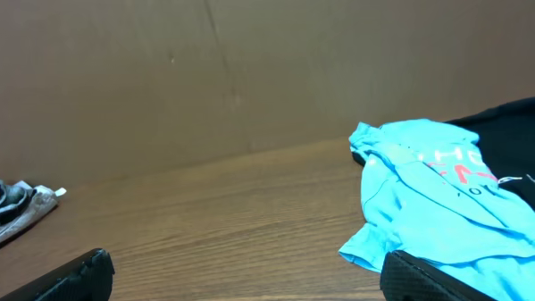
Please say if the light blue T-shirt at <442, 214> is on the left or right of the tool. right
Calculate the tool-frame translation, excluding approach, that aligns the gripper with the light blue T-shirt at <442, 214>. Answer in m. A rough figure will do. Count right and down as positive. (0.20, 0.10)
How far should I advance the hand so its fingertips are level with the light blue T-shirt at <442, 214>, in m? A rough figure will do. 0.17
